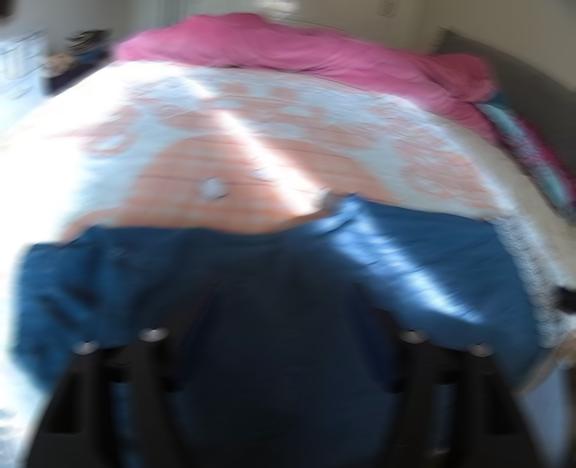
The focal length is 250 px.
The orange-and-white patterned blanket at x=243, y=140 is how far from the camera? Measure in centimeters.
29.6
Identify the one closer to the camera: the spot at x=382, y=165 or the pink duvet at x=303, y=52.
spot at x=382, y=165
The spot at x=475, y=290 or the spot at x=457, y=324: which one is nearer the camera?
spot at x=457, y=324
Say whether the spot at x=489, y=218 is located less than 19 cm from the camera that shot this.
No
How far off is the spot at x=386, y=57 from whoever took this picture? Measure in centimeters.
71.2
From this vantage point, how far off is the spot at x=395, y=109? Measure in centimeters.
54.7
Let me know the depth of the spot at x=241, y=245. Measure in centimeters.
16.7
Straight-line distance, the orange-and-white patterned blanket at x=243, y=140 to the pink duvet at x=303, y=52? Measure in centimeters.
56.6
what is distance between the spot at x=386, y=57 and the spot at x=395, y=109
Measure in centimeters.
39.3
